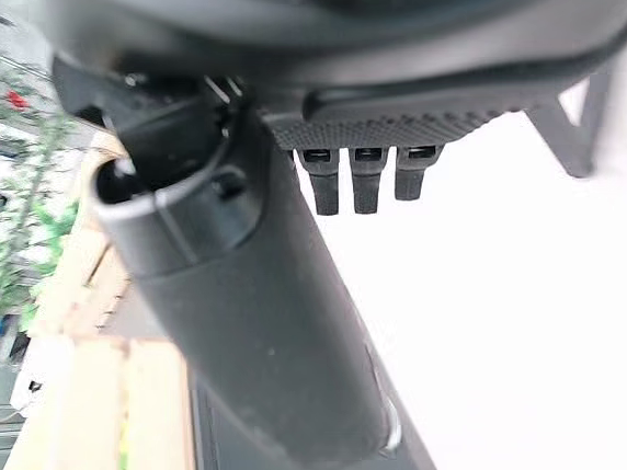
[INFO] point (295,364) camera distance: 0.068 meters
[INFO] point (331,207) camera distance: 0.168 meters
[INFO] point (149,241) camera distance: 0.053 meters
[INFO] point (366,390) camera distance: 0.083 meters
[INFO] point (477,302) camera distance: 0.596 meters
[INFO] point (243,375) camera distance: 0.066 meters
